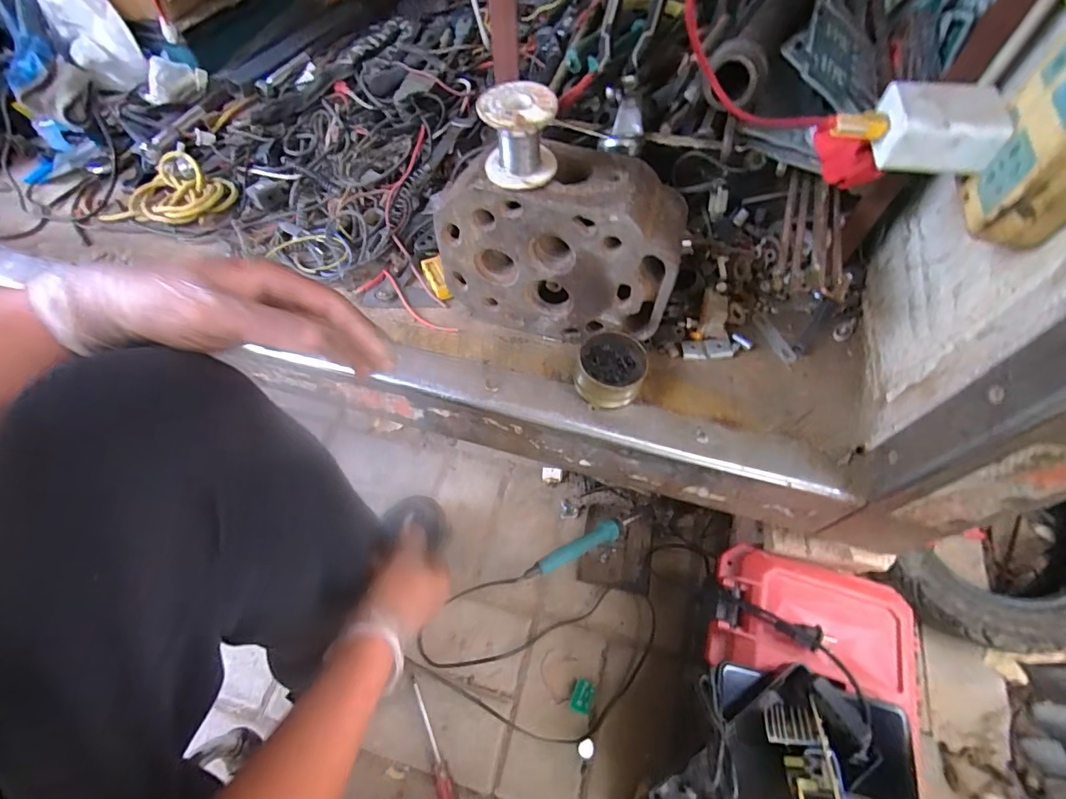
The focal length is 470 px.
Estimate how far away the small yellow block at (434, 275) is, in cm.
50.9
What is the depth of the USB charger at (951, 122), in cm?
29.4
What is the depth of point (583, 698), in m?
0.576
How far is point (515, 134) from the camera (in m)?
0.322
